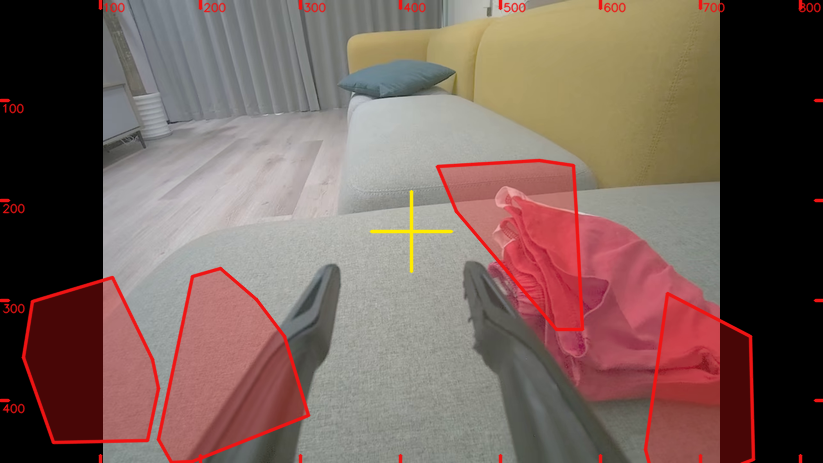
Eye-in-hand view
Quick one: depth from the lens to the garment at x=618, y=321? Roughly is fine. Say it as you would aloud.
one hundred ninety-six millimetres
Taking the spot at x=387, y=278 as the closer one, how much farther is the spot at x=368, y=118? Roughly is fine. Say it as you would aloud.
eight hundred twenty-four millimetres
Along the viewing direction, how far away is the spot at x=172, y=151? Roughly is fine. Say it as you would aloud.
two thousand three hundred twelve millimetres
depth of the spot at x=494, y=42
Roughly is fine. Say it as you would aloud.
one thousand two hundred eighty-three millimetres
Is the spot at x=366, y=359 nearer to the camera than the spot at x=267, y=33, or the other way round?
the spot at x=366, y=359
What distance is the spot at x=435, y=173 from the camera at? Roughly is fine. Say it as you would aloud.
six hundred fifty-six millimetres
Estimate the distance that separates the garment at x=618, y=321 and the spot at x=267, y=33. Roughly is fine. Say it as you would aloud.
three thousand eight hundred eighty-seven millimetres
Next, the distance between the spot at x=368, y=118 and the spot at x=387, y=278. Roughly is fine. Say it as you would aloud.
nine hundred forty-nine millimetres
